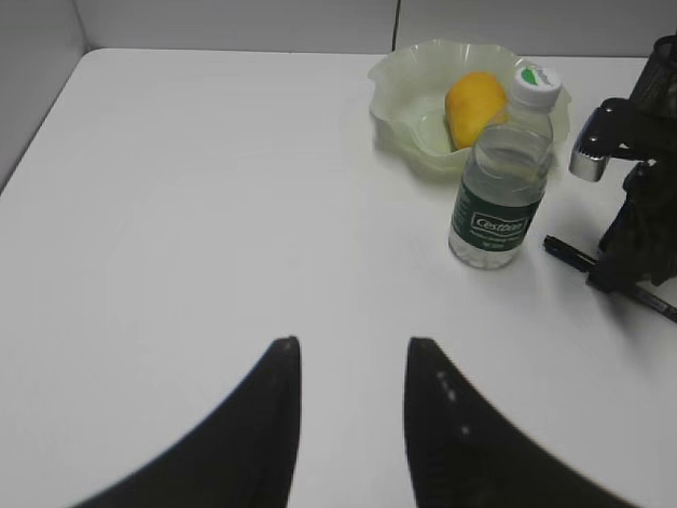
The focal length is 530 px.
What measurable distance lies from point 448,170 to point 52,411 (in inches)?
15.28

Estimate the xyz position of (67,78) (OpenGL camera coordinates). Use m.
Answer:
(-0.318, 0.207, -0.622)

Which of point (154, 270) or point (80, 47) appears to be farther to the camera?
point (80, 47)

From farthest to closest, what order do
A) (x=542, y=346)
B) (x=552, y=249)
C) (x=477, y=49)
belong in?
(x=477, y=49) → (x=552, y=249) → (x=542, y=346)

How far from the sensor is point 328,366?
39.1cm

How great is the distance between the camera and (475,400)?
0.297 feet

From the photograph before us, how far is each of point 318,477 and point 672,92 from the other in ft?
1.587

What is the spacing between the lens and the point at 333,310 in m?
0.423

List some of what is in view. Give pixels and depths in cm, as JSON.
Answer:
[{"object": "bottle", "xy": [500, 177], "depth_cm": 38.3}]

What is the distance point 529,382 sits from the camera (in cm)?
38.8

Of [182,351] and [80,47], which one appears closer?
[182,351]

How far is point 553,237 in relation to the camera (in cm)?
47.1

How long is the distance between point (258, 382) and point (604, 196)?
513mm

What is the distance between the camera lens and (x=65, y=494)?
1.081ft

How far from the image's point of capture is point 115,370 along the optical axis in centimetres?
38.3

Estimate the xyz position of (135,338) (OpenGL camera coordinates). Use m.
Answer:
(-0.151, -0.062, -0.401)

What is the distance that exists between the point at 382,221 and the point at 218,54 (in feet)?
1.151

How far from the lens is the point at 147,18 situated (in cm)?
64.4
